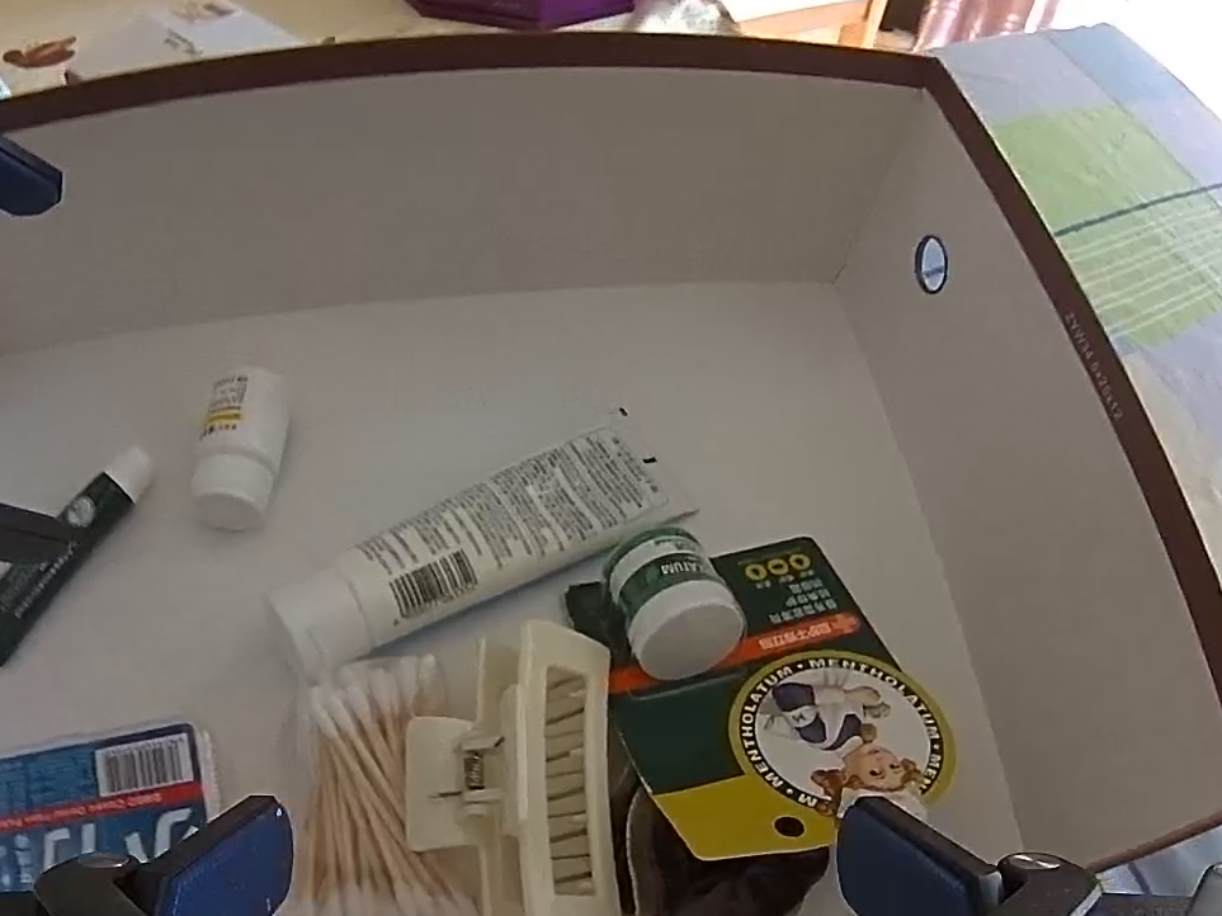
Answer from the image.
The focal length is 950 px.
In this photo, the way the green packet must go, left or right, to reach the tube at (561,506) is left.
The way the tube must go, vertically in the frame, to land at the green packet is down.
